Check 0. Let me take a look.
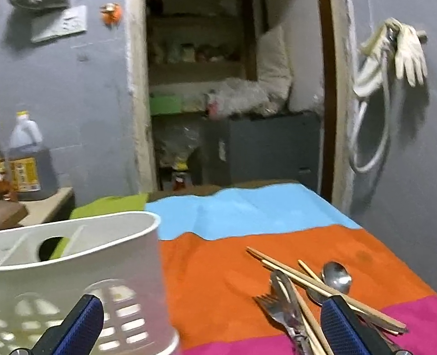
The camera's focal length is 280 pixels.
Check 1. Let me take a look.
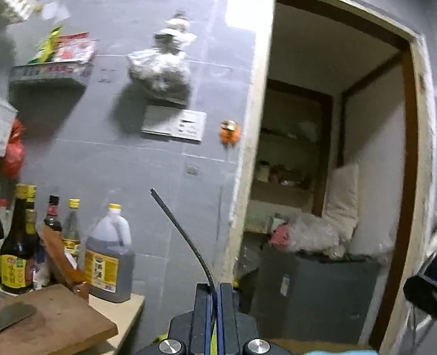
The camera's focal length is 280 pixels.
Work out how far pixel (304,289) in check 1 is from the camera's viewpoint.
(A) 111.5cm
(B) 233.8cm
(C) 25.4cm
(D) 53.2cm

A

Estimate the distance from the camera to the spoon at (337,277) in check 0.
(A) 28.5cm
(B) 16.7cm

A

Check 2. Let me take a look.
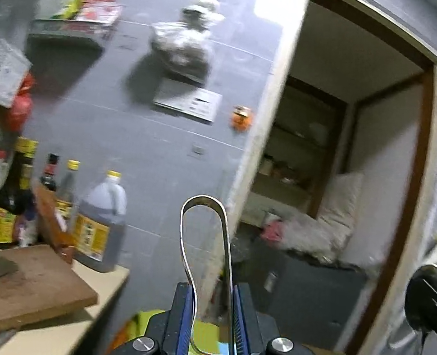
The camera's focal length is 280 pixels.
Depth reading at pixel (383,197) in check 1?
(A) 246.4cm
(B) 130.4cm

B

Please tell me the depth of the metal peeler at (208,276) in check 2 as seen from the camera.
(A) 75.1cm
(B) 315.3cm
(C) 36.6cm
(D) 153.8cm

A

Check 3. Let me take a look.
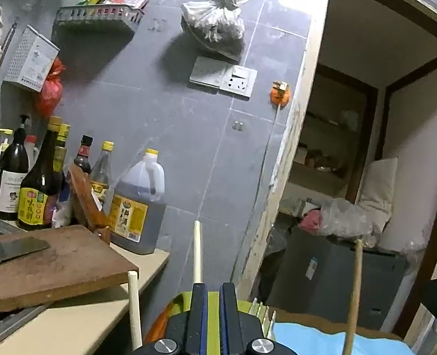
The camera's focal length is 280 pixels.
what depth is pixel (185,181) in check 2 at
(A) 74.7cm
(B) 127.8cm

A

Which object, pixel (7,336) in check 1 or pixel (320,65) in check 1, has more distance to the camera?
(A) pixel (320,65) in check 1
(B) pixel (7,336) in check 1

A

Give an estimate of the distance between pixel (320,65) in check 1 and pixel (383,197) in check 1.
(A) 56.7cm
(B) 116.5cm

B

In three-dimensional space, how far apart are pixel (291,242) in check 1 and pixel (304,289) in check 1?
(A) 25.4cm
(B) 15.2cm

A

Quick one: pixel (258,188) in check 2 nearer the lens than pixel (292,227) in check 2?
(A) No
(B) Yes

A

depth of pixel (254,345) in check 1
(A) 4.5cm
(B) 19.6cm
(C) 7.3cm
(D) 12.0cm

C

